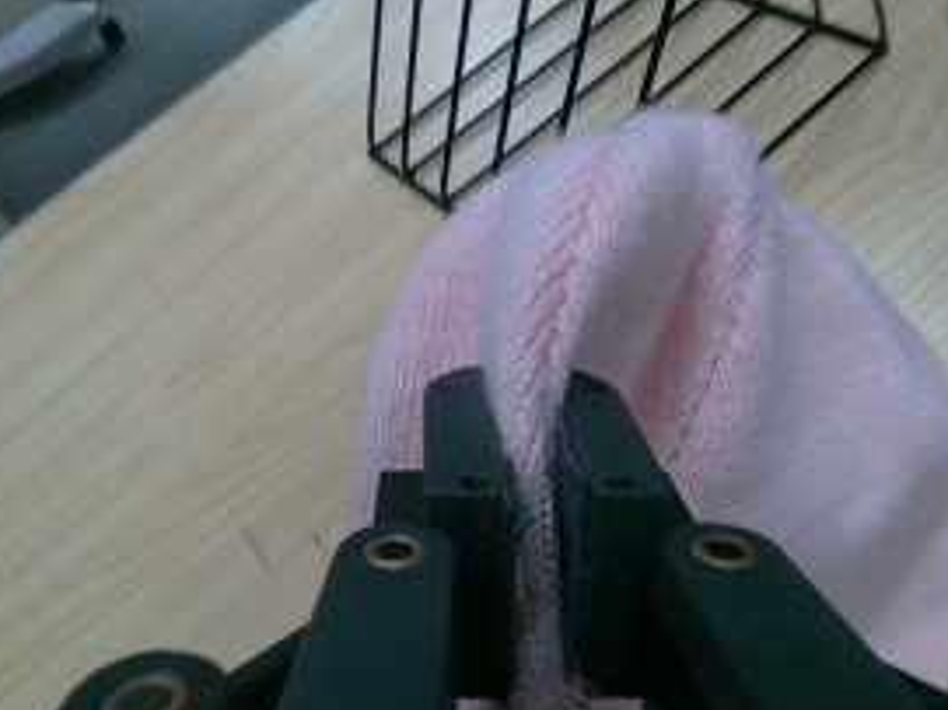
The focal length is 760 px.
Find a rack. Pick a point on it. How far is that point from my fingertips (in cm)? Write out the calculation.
Where the fingertips would meet: at (503, 438), depth ≈ 11.4 cm
Rack: at (547, 47), depth ≈ 40.2 cm
Forward = object depth − fingertip depth = 40.2 − 11.4 = 28.8 cm
Right of the fingertips ≈ 4.8 cm
Down from the fingertips ≈ -18.9 cm
Total distance = √(forward² + right² + down²) = √(28.8² + 4.8² + (-18.9)²) = 34.8 cm
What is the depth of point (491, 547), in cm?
7.8
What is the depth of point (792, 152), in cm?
32.6
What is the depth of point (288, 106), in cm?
43.8
